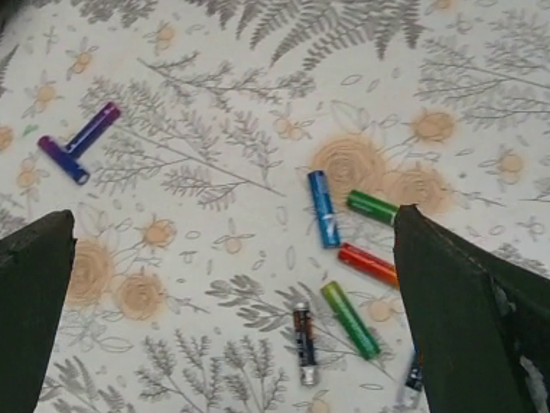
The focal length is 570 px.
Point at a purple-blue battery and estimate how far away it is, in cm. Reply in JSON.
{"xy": [326, 217], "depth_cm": 31.2}
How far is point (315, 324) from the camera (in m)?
0.31
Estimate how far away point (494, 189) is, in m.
0.30
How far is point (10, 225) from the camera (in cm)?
37.3
